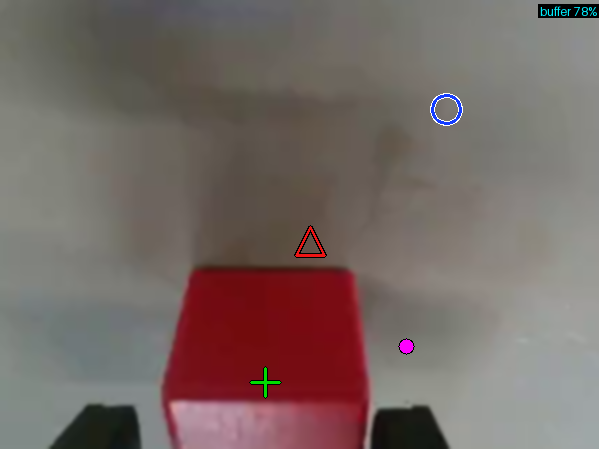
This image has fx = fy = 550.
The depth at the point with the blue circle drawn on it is 14cm.
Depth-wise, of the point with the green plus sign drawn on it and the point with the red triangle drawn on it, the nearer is the point with the green plus sign drawn on it.
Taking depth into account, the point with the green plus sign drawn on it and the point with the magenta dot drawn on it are 7cm apart.
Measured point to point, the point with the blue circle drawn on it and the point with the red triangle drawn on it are 5cm apart.
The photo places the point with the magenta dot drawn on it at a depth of 18cm.
